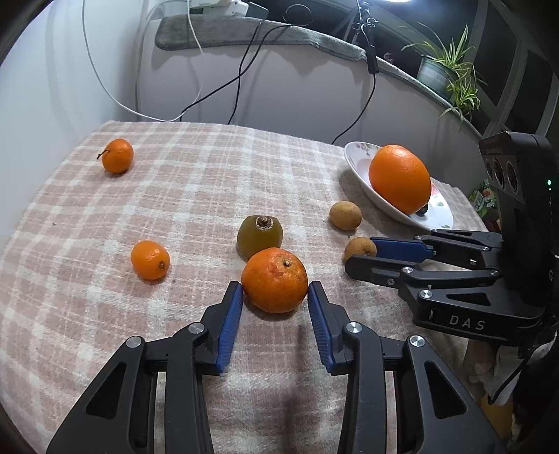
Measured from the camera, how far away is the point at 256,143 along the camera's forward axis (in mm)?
266

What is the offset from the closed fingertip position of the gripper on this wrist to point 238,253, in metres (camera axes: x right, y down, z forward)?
(-0.026, -0.020, 0.023)

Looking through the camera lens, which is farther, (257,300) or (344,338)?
(257,300)

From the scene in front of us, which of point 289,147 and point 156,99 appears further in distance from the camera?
point 156,99

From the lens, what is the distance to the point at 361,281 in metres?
0.159

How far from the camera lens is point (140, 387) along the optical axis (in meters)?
0.046

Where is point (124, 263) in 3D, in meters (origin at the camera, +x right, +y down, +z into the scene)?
(-0.105, 0.021, 0.121)

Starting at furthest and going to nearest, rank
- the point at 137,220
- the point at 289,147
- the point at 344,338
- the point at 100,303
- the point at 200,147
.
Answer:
the point at 289,147 > the point at 200,147 > the point at 137,220 > the point at 100,303 > the point at 344,338

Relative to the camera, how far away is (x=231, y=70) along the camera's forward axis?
341mm

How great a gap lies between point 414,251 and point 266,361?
13.6 cm

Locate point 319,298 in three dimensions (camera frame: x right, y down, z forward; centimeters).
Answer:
(2.2, 3.3, 10.2)

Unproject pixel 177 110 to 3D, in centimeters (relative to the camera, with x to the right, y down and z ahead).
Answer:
(-22.1, -27.5, 39.0)

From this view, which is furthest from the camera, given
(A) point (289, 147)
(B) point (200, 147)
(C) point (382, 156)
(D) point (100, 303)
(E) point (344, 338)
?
(A) point (289, 147)

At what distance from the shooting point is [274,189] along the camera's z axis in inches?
8.28

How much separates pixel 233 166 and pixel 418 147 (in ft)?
1.862

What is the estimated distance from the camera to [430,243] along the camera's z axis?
14.3cm

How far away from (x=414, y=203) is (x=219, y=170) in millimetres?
202

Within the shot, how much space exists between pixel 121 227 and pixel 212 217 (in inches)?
3.03

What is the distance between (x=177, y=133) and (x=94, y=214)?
0.162 meters

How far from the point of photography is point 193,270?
0.442ft

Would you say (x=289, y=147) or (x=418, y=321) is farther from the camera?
(x=289, y=147)

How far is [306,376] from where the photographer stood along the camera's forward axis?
0.104 meters

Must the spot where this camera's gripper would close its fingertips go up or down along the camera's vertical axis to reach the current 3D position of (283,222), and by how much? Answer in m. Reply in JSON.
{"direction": "up", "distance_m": 0.043}

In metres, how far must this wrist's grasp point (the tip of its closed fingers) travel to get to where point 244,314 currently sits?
0.025

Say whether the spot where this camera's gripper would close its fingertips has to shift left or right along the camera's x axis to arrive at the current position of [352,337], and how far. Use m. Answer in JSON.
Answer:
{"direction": "right", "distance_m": 0.030}

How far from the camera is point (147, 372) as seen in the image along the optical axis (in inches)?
2.21

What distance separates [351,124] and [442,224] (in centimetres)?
34.7
